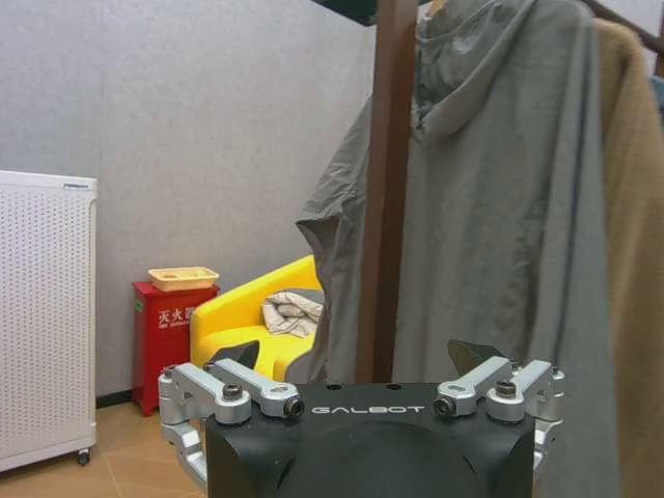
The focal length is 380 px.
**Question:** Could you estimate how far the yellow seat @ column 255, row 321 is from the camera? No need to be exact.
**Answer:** Close to 72 in.

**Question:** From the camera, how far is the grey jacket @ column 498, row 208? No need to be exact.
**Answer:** 19 in.

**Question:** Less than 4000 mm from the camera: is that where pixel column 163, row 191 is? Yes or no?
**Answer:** Yes.

